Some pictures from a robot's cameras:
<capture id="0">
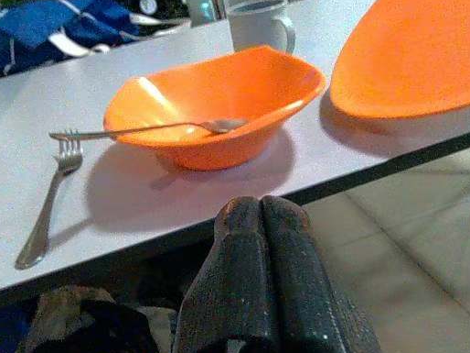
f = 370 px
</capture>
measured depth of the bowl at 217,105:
37.4 cm.
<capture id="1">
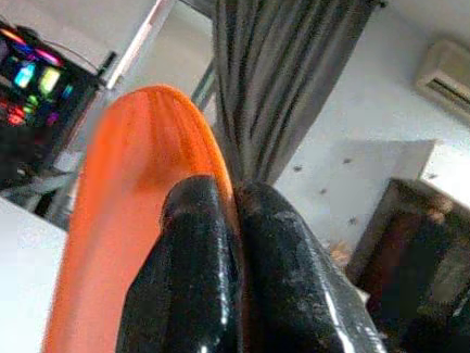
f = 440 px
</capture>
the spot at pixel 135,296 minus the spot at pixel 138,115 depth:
-11.5 cm.
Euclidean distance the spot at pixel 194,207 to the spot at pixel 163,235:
0.7 cm.
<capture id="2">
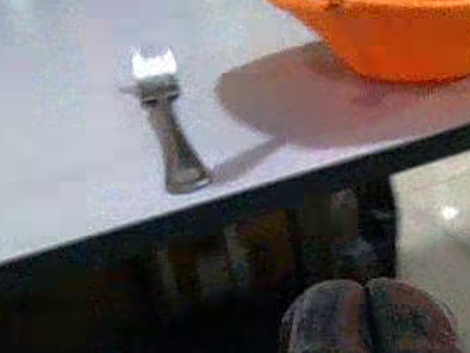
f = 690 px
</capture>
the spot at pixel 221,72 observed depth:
46.0 cm.
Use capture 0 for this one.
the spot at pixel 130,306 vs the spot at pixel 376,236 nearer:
The spot at pixel 130,306.
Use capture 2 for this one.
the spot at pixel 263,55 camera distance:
48.2 cm.
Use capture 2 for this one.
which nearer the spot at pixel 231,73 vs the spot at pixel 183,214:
The spot at pixel 183,214.
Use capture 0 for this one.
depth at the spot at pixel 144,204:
28.6 cm.
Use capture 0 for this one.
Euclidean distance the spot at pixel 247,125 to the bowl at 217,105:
13.3 cm.
